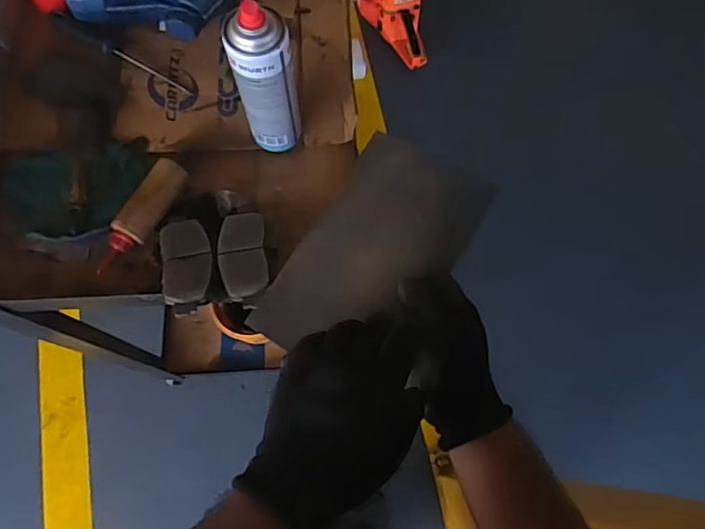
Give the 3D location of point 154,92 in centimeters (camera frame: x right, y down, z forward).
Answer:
(-27.3, -23.8, 74.5)

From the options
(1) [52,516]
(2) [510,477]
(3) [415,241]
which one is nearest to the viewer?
(2) [510,477]

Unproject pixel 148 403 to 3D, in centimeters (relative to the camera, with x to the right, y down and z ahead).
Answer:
(-52.4, 35.6, 141.2)

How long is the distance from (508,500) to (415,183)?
27.7 centimetres

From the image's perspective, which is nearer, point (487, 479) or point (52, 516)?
point (487, 479)

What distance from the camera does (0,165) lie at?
67.4 centimetres

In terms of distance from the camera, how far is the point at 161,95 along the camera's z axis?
0.74m

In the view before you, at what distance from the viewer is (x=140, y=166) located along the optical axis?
704mm

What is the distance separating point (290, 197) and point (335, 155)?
86mm

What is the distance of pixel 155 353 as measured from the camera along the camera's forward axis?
136.7 centimetres

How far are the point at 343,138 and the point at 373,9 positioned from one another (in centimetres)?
132.7

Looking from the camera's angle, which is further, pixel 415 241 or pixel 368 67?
pixel 368 67

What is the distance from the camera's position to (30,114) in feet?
2.38

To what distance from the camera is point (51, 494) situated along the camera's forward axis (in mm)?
1359

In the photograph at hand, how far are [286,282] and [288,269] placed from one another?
14 mm

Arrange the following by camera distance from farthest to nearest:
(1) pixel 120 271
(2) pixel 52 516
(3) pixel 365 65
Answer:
(3) pixel 365 65
(2) pixel 52 516
(1) pixel 120 271

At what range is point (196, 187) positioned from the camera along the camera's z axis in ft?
2.32

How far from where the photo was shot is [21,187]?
2.233ft

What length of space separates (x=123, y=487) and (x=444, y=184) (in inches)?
49.92

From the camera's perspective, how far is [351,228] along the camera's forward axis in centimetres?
51.2

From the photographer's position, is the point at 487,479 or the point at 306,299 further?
the point at 306,299

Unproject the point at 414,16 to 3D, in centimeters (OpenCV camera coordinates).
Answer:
(21.1, -84.7, 179.4)

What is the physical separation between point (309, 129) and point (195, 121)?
15.6 centimetres
